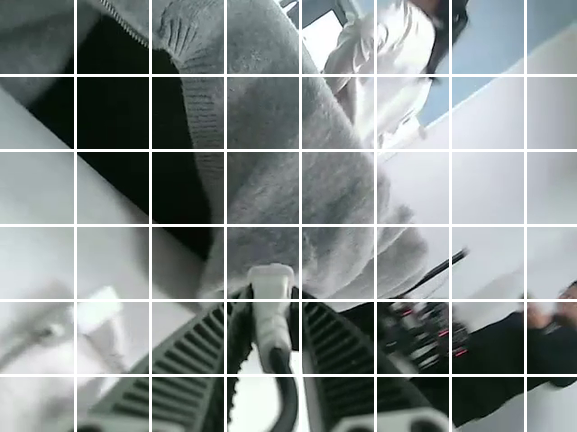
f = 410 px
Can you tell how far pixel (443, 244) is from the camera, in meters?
It's roughly 2.95 m from the lens.

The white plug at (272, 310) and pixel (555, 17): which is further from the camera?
That's pixel (555, 17).

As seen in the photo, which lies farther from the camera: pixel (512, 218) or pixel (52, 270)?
Probably pixel (512, 218).

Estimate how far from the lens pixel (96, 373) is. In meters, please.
0.25 m from the camera.

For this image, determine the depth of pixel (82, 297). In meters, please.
Roughly 0.27 m.

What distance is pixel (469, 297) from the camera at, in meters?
About 2.98 m from the camera.

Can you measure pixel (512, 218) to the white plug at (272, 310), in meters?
The distance is about 3.21 m.

